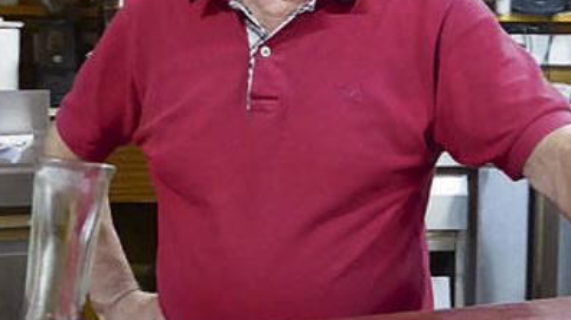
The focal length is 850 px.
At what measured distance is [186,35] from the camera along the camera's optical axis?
56.9 inches

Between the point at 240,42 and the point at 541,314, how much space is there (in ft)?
2.23

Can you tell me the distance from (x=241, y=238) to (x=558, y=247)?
1.69 meters

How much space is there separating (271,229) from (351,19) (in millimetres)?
377

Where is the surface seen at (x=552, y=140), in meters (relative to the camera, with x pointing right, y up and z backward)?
(0.40, 0.03, -1.28)

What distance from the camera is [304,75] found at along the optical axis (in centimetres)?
137

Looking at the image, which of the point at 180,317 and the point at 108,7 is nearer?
the point at 180,317

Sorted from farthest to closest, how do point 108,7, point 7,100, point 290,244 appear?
point 108,7, point 7,100, point 290,244

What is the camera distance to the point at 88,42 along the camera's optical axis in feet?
10.4

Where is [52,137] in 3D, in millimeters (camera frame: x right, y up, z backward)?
(-436, 43, -1603)

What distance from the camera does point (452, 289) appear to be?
2817 millimetres

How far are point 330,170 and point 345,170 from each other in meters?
0.02

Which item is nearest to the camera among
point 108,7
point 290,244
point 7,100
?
point 290,244

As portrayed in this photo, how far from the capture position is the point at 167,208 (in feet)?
4.67

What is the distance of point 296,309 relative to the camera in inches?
51.9

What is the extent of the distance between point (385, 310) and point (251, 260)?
0.23 metres

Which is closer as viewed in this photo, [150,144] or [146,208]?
[150,144]

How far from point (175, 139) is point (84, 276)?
0.86 meters

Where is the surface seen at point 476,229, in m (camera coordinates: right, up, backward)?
(0.61, -0.22, -2.74)

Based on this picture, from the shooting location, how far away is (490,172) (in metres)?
2.70

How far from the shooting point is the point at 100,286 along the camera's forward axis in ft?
4.74

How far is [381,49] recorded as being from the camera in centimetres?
139

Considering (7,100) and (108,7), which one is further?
(108,7)
